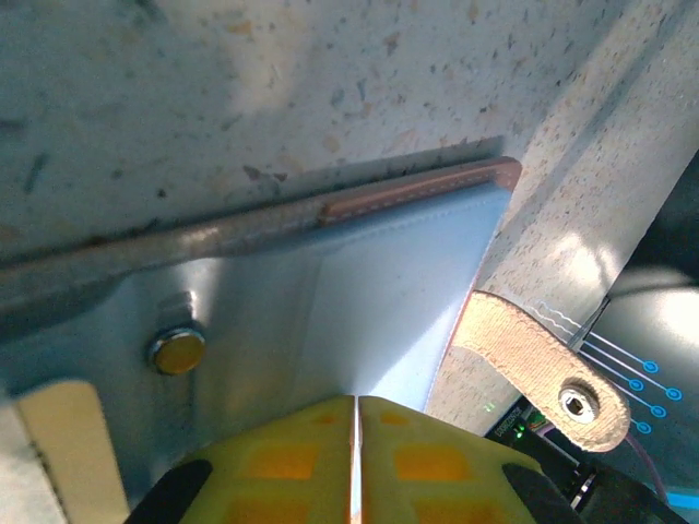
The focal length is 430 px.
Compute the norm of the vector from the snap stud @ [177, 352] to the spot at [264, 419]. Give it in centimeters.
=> around 3.0 centimeters
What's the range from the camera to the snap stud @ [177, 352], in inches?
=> around 2.0 inches
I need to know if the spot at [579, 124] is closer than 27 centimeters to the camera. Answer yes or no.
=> yes
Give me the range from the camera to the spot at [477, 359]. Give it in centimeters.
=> around 19.0 centimeters
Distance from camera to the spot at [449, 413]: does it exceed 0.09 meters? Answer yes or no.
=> yes
